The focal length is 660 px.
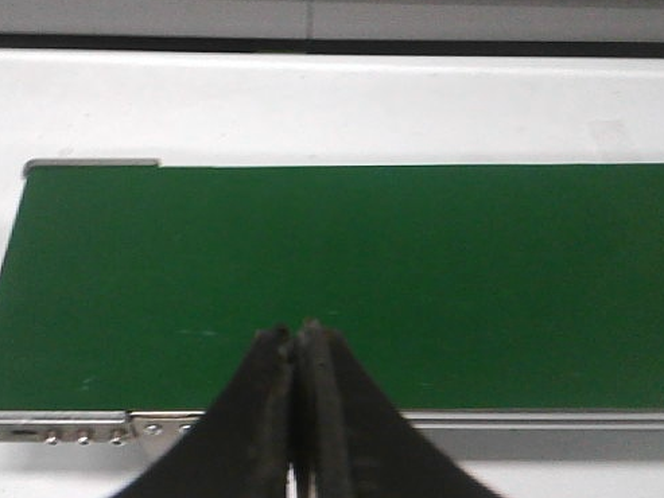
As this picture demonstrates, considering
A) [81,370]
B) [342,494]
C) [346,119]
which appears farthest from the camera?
[346,119]

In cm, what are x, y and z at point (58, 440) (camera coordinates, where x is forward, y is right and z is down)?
(30.0, -12.4, 8.7)

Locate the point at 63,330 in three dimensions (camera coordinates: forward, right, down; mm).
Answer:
(317, -130, 40)

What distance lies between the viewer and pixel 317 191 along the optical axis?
374mm

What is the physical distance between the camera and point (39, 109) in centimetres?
49.1

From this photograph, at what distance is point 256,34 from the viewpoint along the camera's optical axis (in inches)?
21.18

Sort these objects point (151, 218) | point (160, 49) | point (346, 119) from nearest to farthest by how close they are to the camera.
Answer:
point (151, 218) < point (346, 119) < point (160, 49)

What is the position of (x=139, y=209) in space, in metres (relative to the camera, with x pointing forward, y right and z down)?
(0.360, -0.107, -0.022)

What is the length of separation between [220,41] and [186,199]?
22.9 centimetres

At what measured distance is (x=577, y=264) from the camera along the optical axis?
35.7 centimetres

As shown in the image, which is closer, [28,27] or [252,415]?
[252,415]

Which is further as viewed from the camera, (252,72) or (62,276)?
(252,72)

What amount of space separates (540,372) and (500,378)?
0.020 meters

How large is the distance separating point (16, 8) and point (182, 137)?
0.177m

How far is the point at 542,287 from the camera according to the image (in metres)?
0.347

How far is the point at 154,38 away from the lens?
538mm

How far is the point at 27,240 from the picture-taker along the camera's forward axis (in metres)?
0.345

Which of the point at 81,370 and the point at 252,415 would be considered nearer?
the point at 252,415

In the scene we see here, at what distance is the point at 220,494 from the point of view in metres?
0.068

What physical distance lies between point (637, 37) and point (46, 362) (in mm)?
510

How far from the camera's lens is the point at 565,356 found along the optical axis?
1.067 feet

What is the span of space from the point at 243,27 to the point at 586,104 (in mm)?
279

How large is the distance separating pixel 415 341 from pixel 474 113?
0.251m
